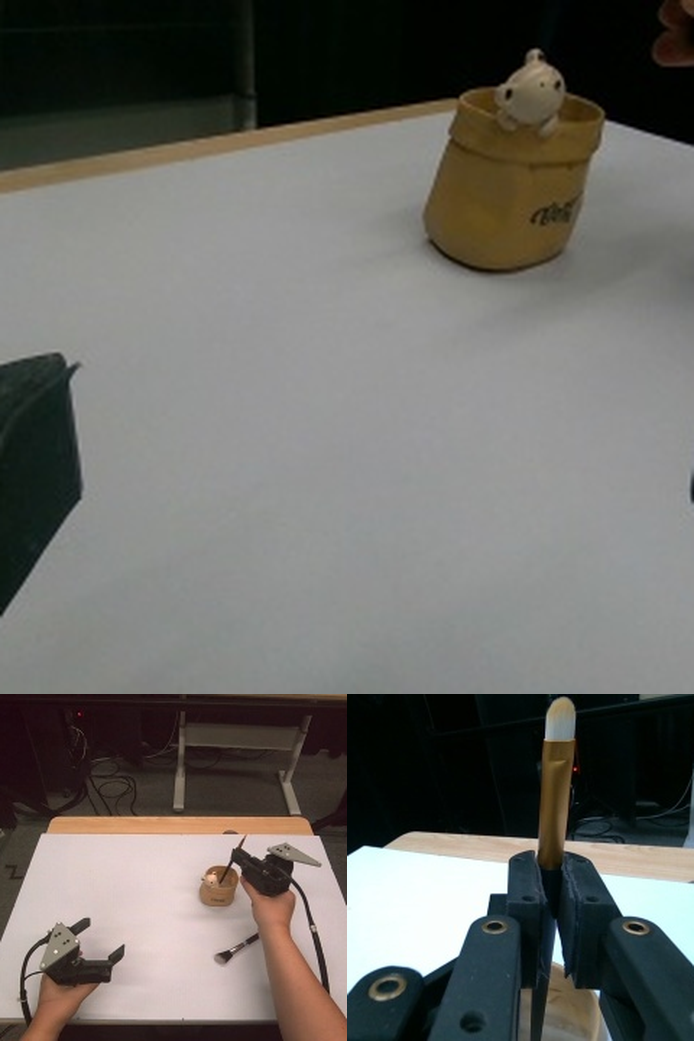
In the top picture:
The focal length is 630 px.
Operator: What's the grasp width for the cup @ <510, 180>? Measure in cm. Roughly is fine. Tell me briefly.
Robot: The estimated width of the cup @ <510, 180> is 7 centimeters.
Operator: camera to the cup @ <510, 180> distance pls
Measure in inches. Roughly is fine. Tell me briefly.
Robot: The range from the camera to the cup @ <510, 180> is 12 inches.
